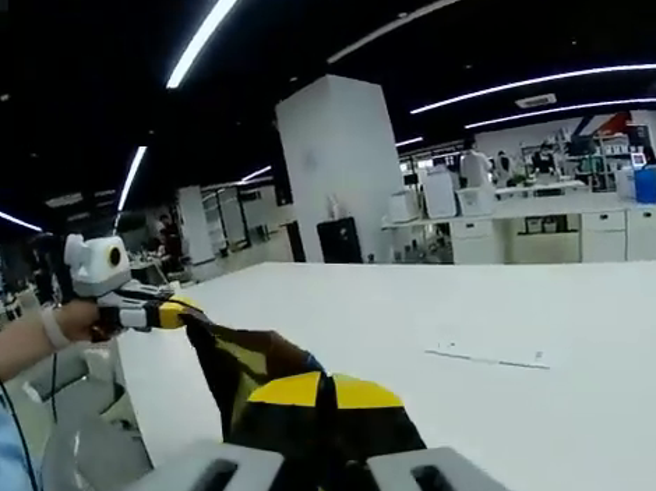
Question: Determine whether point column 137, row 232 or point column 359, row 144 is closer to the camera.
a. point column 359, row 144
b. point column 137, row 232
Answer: a

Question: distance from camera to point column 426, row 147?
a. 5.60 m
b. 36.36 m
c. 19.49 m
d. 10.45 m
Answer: a

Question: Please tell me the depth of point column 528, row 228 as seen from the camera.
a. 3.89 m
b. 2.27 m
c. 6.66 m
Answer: a

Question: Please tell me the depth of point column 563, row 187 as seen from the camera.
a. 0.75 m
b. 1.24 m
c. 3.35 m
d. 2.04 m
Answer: c

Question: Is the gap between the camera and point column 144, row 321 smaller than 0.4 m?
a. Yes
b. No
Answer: a

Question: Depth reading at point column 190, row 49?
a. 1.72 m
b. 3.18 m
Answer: a

